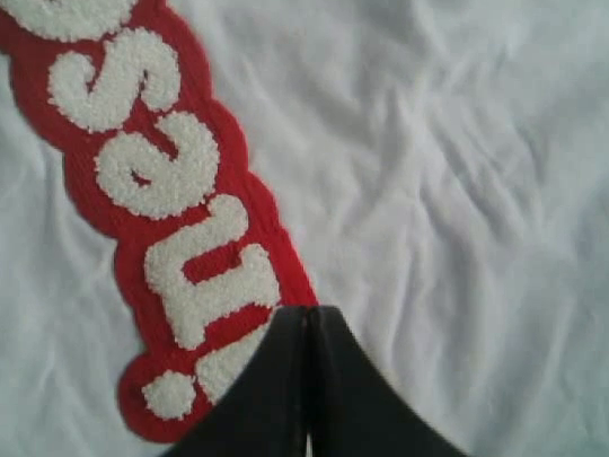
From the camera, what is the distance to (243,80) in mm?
219

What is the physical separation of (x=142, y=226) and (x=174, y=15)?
0.08 m

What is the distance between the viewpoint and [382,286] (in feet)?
0.78

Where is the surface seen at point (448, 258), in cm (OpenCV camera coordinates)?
(6.3, 1.3, 24.3)

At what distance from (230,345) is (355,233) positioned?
0.226 feet

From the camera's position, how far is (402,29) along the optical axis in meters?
0.23

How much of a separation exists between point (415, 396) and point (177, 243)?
121mm

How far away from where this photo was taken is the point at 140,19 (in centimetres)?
21.0

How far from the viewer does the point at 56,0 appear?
8.01 inches

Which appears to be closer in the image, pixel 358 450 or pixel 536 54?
pixel 358 450

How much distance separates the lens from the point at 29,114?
20.5 centimetres

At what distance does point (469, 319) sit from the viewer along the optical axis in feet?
0.81

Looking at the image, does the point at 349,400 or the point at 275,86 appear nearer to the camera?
the point at 349,400

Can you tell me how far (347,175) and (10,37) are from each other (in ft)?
0.45

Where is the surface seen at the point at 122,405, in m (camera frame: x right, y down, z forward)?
(-0.071, 0.068, 0.221)

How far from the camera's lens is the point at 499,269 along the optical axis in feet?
0.81

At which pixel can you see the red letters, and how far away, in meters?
[161, 202], 0.217 meters
